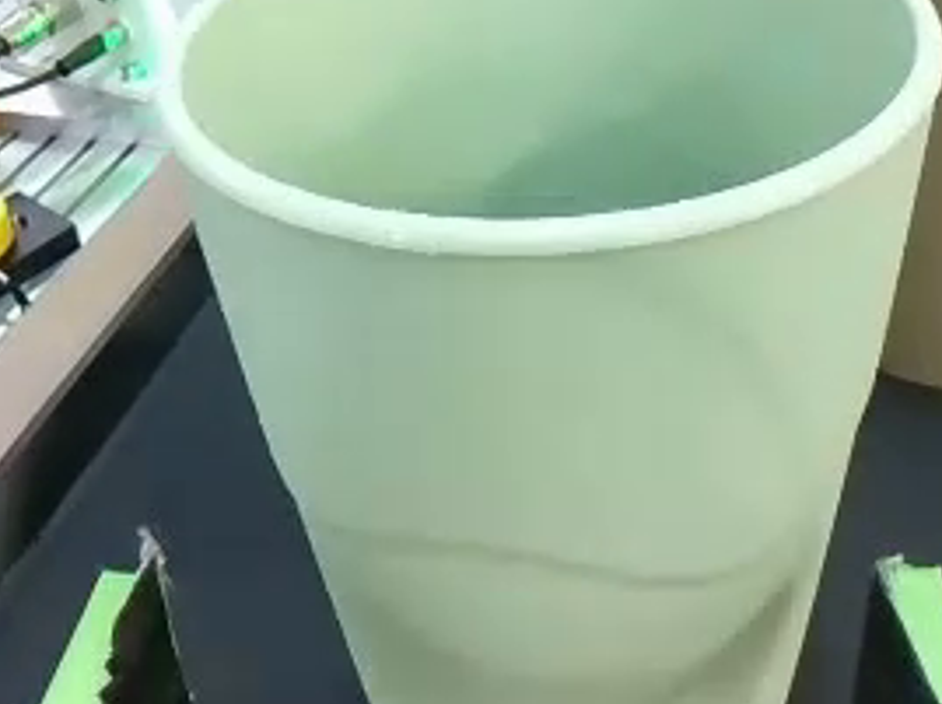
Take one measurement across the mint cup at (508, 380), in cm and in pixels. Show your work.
Real size ≈ 6.9 cm
Edge pixels: (230, 318), (845, 457)
Size in the image = √((845 - 230)² + (457 - 318)²) = 631 px
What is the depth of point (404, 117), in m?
0.181
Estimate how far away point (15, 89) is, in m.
0.695
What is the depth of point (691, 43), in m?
0.174
